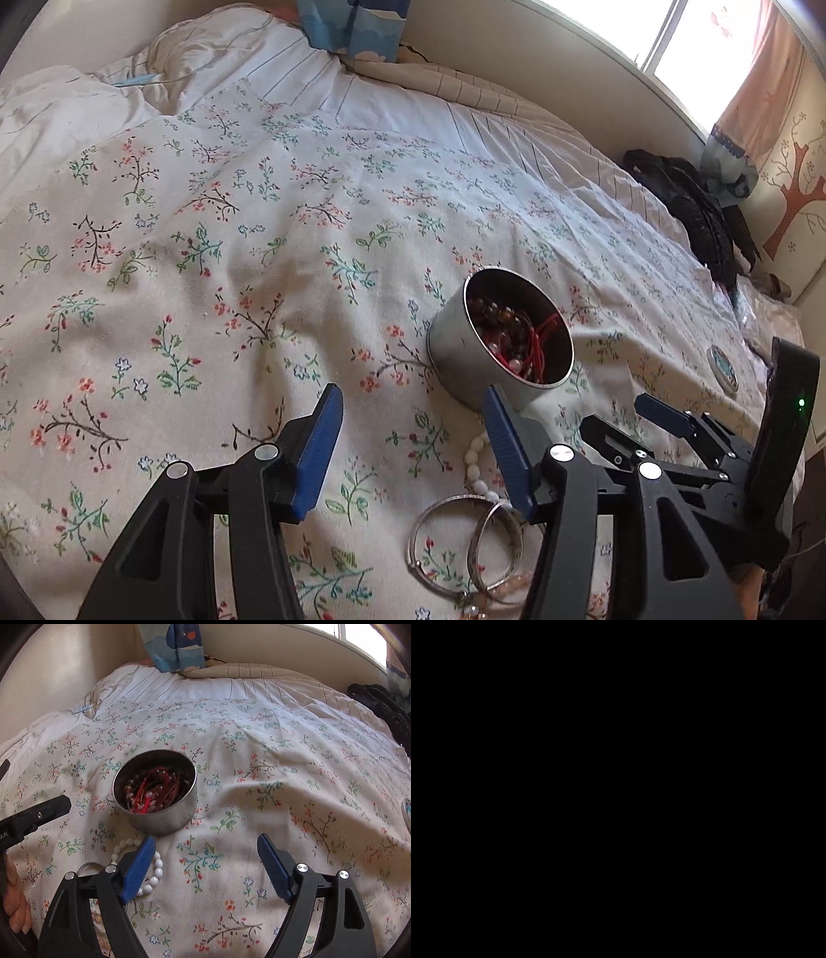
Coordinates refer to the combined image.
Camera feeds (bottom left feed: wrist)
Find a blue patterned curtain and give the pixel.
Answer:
[174,647]

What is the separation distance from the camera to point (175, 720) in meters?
0.34

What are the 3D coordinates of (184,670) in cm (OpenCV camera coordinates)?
(-11.7, -68.2, 64.9)

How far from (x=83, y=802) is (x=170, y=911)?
0.670ft

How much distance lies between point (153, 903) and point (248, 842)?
0.363ft

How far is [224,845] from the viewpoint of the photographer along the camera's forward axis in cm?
15.2

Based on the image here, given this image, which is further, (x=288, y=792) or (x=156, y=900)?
(x=288, y=792)

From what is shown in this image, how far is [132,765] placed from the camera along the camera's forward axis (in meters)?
0.19

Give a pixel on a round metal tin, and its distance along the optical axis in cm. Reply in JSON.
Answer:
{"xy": [164, 821], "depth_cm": 15.6}

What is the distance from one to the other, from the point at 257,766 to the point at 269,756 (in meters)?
0.03

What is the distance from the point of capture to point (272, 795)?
16.8 centimetres

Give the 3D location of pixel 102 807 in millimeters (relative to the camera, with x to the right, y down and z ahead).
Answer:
(-142, 15, 182)

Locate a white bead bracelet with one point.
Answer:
(153,870)

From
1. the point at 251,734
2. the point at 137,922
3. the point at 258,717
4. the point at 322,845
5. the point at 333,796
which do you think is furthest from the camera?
the point at 258,717

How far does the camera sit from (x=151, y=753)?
0.20 metres

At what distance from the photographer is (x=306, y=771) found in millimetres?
186

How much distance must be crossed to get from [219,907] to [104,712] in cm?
63.3

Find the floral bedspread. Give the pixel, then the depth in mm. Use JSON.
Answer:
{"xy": [282, 752], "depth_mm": 204}

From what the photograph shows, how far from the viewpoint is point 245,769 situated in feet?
0.71

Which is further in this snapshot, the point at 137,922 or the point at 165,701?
the point at 165,701

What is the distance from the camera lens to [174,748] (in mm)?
258
